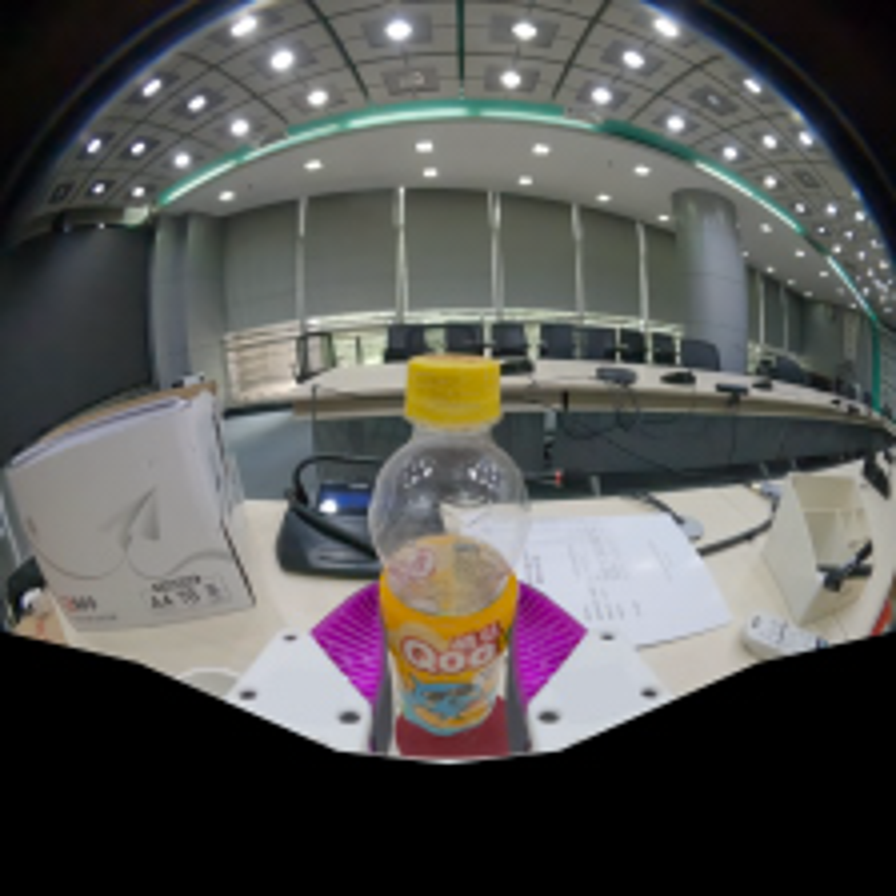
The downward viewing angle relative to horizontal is 21°.
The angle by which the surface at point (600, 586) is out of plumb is 87°.
